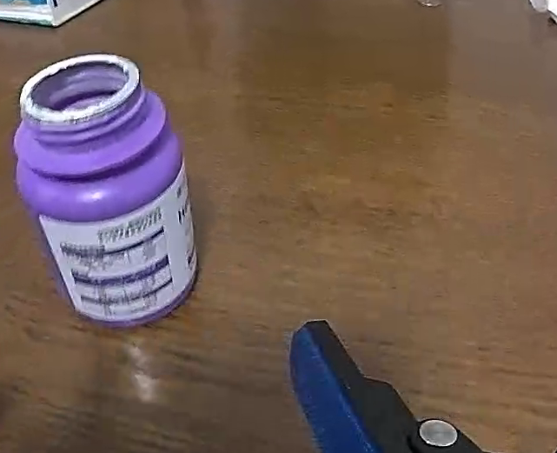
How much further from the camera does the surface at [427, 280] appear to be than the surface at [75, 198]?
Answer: 2.8 in more distance.
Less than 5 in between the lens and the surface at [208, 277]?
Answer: no
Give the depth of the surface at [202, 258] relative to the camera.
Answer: It's about 9.5 in away.
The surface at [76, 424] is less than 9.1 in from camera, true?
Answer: yes
